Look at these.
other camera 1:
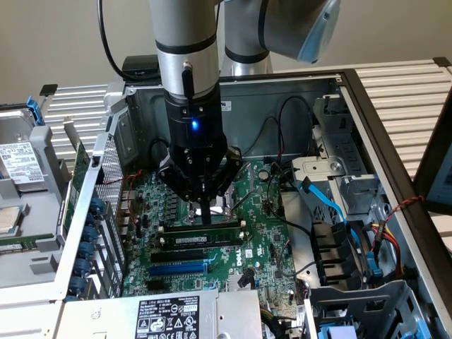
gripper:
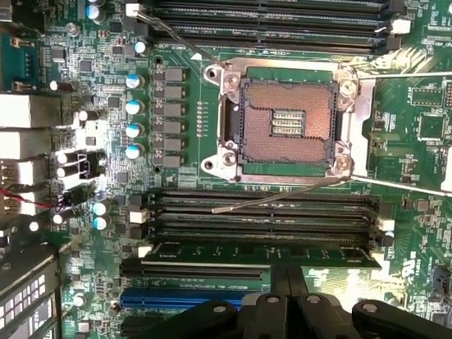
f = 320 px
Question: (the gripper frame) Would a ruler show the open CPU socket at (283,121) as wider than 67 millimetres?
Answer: Yes.

